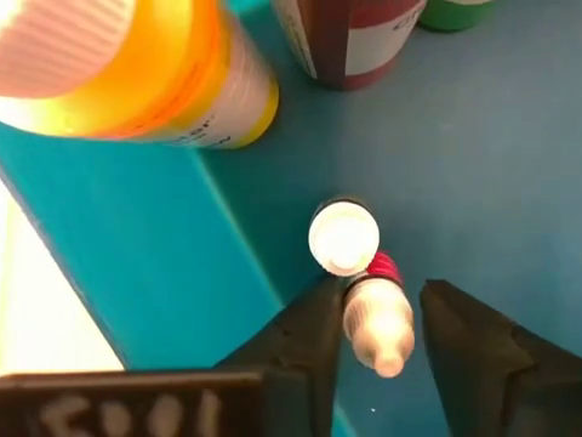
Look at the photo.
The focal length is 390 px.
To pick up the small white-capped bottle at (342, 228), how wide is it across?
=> Approx. 1.8 cm
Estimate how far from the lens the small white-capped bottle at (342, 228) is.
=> Approx. 9.0 cm
